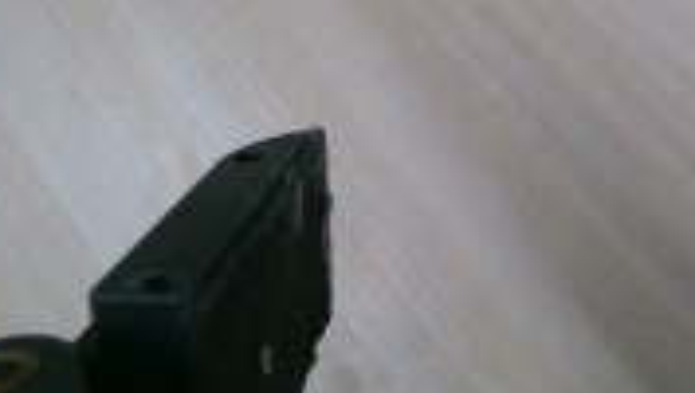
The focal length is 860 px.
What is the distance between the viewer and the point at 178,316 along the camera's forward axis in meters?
0.069

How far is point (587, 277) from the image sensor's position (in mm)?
153

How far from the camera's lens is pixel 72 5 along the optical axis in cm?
19.3

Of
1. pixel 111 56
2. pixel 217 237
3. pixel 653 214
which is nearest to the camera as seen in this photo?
pixel 217 237

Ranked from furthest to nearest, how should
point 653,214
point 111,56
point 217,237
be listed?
point 111,56 → point 653,214 → point 217,237

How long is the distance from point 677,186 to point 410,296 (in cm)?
5.4

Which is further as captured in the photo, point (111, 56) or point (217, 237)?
point (111, 56)

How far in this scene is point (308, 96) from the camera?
0.174 m

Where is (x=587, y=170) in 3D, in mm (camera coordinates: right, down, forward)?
(45, -5, 155)

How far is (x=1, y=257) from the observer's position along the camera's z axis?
19.2 centimetres

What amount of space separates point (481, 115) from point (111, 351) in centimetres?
10.5

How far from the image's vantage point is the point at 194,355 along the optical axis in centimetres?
7.0

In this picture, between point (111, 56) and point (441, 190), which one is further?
point (111, 56)

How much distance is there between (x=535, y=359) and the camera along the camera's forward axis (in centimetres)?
15.5

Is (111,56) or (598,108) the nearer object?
(598,108)

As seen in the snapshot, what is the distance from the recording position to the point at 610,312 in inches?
5.96

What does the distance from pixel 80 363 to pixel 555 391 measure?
4.04 inches

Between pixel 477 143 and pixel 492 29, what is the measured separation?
0.074 ft

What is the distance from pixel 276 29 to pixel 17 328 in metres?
0.079

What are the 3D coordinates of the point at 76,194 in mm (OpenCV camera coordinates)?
(-53, -1, 188)

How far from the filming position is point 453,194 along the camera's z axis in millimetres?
162

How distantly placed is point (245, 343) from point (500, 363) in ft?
0.294

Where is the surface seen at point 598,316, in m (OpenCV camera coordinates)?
(0.046, 0.022, 0.152)
